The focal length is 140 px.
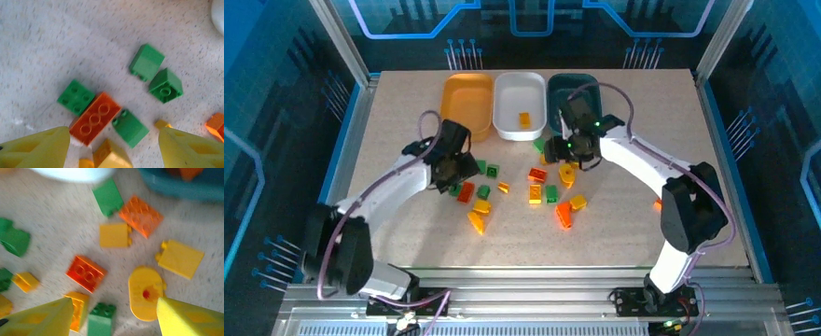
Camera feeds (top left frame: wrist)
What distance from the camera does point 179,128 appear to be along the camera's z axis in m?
0.216

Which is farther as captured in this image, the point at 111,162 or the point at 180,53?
the point at 180,53

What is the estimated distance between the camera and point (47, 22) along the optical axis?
156mm

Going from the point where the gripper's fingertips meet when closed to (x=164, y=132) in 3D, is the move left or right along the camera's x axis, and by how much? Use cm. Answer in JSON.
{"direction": "right", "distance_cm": 3.1}

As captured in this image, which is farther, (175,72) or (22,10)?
(175,72)

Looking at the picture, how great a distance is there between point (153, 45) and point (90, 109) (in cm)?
12.0

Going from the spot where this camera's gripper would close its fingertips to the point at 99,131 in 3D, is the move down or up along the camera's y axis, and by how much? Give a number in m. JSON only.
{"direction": "down", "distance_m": 0.023}

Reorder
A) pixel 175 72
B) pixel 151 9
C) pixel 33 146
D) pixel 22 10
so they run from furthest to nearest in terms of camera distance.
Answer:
1. pixel 175 72
2. pixel 151 9
3. pixel 22 10
4. pixel 33 146

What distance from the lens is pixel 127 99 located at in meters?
0.190

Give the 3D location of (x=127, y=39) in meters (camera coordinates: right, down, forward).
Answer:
(0.020, -0.058, 0.179)

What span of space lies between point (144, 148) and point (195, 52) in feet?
0.542

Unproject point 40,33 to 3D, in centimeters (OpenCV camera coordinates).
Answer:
(-8.3, -5.8, 15.6)

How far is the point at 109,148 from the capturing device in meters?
0.169

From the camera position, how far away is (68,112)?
6.86 inches

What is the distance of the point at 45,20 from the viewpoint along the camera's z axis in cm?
15.5

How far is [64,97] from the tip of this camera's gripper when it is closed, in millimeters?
82

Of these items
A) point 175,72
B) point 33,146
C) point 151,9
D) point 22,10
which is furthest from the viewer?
point 175,72

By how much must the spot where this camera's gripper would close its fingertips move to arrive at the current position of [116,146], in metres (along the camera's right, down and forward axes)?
(0.004, 0.051, 0.092)

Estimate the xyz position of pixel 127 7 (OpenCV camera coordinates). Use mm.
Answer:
(19, -98, 173)

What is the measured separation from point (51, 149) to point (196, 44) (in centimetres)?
22.8

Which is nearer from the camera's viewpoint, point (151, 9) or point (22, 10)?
point (22, 10)

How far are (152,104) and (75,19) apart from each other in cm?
15.4

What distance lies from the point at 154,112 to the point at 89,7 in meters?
0.166

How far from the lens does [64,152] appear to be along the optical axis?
0.086 meters

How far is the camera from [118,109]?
0.541 ft

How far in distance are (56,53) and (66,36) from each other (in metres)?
0.023

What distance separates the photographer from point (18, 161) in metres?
0.058
